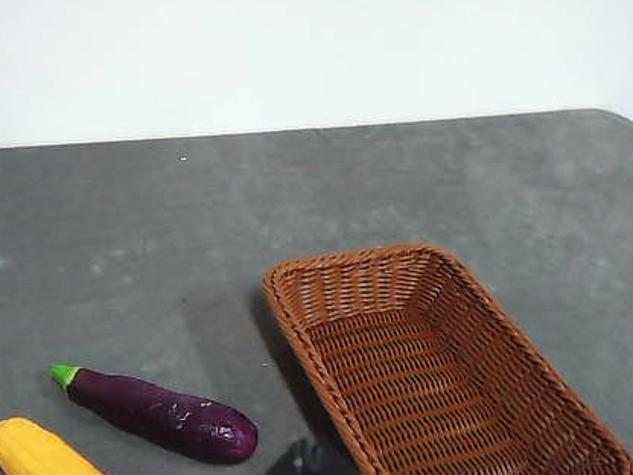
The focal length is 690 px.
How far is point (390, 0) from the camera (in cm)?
83.7
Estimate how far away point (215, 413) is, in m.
0.495
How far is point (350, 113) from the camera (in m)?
0.934
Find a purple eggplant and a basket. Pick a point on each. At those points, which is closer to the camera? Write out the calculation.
Purple eggplant: pixel (201, 428), depth ~ 48.7 cm
Basket: pixel (461, 427), depth ~ 56.7 cm
Compare the depths: 48.7 < 56.7
Answer: purple eggplant
